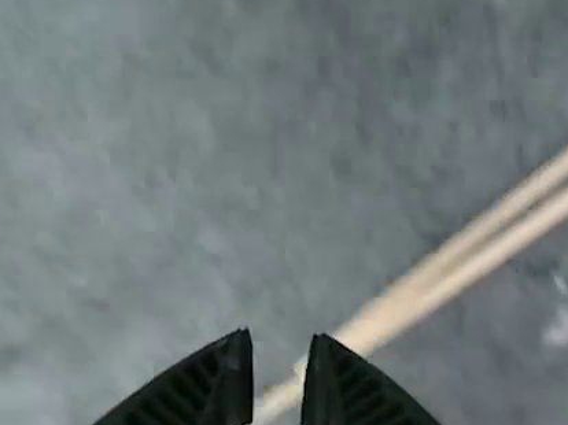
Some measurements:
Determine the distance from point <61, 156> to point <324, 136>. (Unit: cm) Just about 9.7 centimeters.
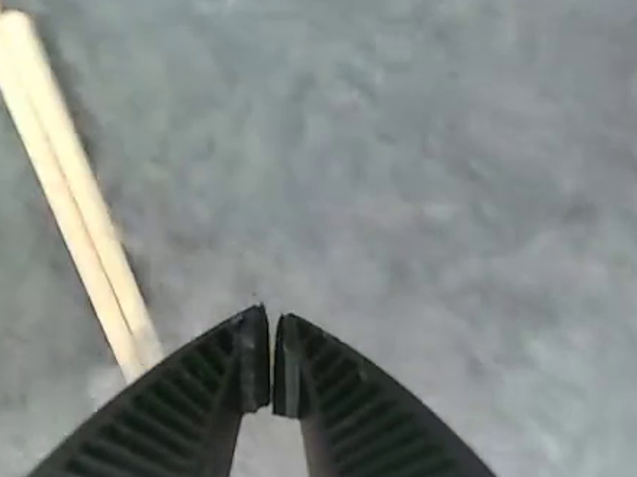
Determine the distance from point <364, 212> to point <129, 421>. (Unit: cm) Just about 9.0 centimeters.
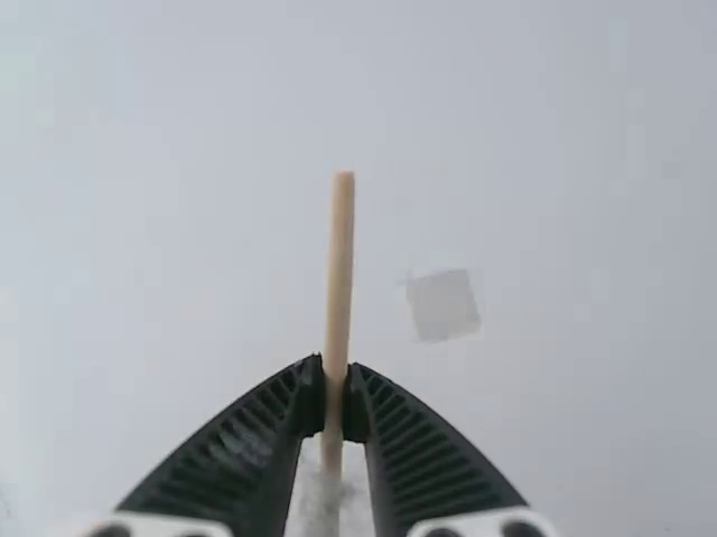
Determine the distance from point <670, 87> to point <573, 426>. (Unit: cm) Just about 25.0 centimeters.
